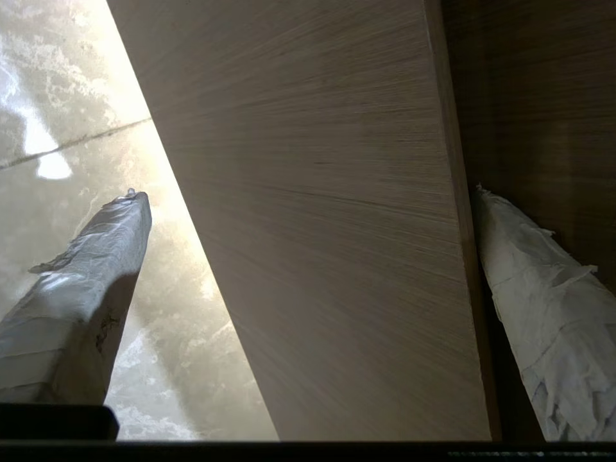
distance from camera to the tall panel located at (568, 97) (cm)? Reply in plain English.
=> The tall panel located at (568, 97) appears at a camera distance of 8.6 centimetres.
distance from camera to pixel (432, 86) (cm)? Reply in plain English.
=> Pixel (432, 86) appears at a camera distance of 9.7 centimetres.
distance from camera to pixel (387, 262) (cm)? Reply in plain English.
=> Pixel (387, 262) appears at a camera distance of 13.6 centimetres.
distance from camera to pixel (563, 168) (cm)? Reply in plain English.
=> Pixel (563, 168) appears at a camera distance of 9.3 centimetres.
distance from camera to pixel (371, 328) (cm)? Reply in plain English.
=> Pixel (371, 328) appears at a camera distance of 16.5 centimetres.
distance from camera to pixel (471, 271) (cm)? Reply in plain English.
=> Pixel (471, 271) appears at a camera distance of 11.2 centimetres.
